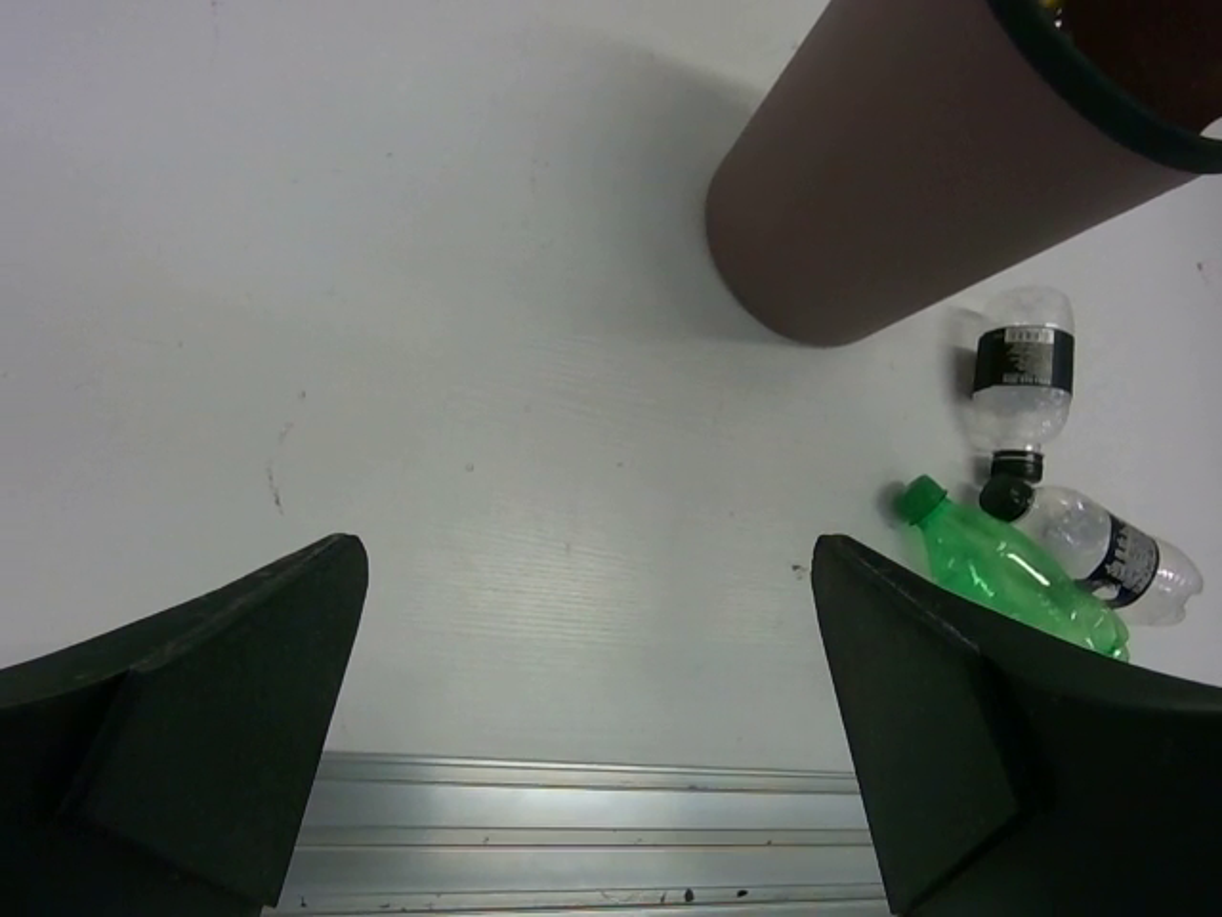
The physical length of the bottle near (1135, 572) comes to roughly 146 millimeters.
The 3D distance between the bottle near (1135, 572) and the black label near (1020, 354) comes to 158 millimeters.
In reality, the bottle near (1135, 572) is 48 millimeters wide.
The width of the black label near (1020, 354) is 39 millimeters.
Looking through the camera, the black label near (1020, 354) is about 494 millimeters away.
